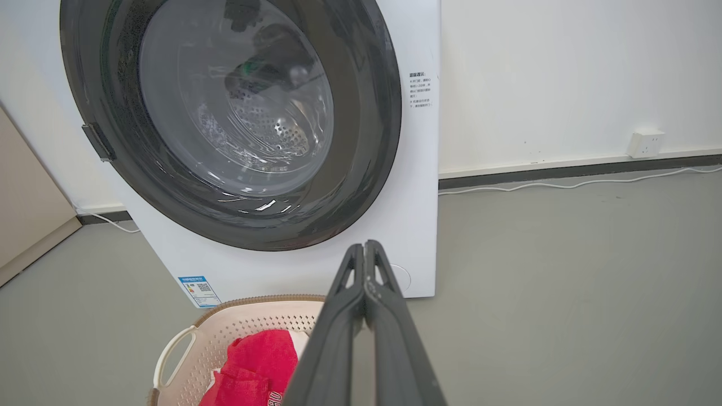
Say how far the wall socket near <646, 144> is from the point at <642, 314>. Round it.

78 cm

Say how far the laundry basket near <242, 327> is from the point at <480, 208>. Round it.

85 cm

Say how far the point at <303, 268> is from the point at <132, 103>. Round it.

42 cm

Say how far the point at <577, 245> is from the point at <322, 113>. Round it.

78 cm

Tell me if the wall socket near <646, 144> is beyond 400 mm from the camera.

yes

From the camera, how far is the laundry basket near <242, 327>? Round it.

57 cm

